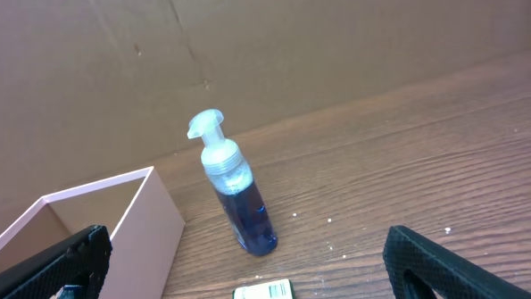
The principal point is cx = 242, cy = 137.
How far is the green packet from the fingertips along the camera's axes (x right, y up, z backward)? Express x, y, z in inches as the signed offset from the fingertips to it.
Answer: (1.2, -3.8, -6.3)
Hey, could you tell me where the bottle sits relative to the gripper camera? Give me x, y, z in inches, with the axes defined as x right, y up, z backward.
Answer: (-0.6, -1.1, -11.3)
